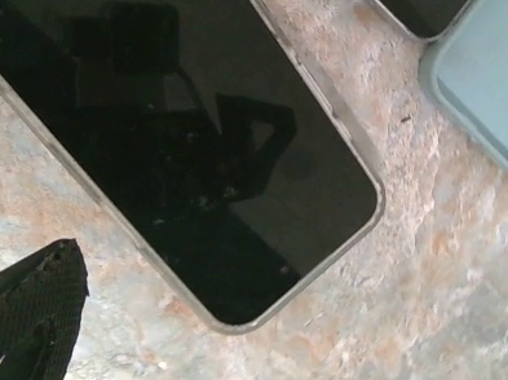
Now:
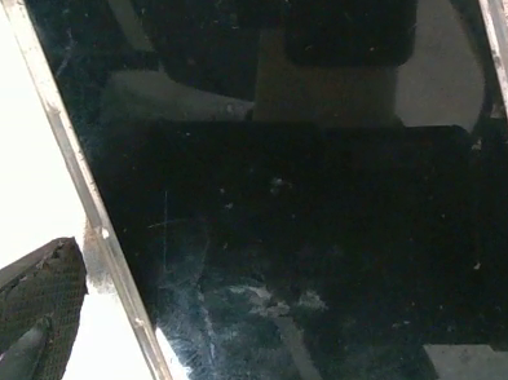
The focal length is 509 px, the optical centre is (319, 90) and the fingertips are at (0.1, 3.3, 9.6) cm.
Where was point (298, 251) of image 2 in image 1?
[214, 169]
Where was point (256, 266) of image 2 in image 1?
[195, 186]
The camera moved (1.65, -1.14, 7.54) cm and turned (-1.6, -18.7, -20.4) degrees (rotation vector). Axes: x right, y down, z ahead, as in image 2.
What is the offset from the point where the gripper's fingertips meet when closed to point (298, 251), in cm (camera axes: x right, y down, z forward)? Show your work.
Same point in image 1: (214, 169)
Lens distortion: small
With the camera's turn undone = (214, 169) rotated by (1.6, 18.7, 20.4) degrees = (361, 142)
Parallax in y = 142 - 251 = -109 px
Pixels from centre = 142 - 90 = 52 px
Depth = (focal length * move down - pixels from centre * move ahead) / parallax = (509 * (-1.14) - 52 * 7.54) / (-109) = (-580.26 - 392.08) / (-109) = -972.34 / (-109) = 8.9 cm
Right of the camera = (x - centre x) * depth / focal length = (298 - 319) * 8.9 / 509 = -0.4 cm
Down from the camera = (y - centre y) * depth / focal length = (251 - 90) * 8.9 / 509 = 2.8 cm
Offset = (right, down, depth) - fingertips = (-0.4, 2.8, 8.9) - (0.1, 3.3, 9.6) = (-0.5, -0.5, -0.7) cm
Would closing now pinch that exact spot? yes
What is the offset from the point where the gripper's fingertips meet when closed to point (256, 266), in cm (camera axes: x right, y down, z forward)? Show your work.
Same point in image 1: (195, 186)
Lens distortion: small
With the camera's turn undone = (195, 186) rotated by (1.6, 18.7, 20.4) degrees = (338, 150)
Parallax in y = 150 - 266 = -116 px
Pixels from centre = 150 - 90 = 60 px
Depth = (focal length * move down - pixels from centre * move ahead) / parallax = (509 * (-1.14) - 60 * 7.54) / (-116) = (-580.26 - 452.4) / (-116) = -1032.66 / (-116) = 8.9 cm
Right of the camera = (x - centre x) * depth / focal length = (256 - 319) * 8.9 / 509 = -1.1 cm
Down from the camera = (y - centre y) * depth / focal length = (266 - 90) * 8.9 / 509 = 3.1 cm
Offset = (right, down, depth) - fingertips = (-1.1, 3.1, 8.9) - (0.1, 3.3, 9.6) = (-1.2, -0.2, -0.7) cm
Would closing now pinch that exact spot? yes
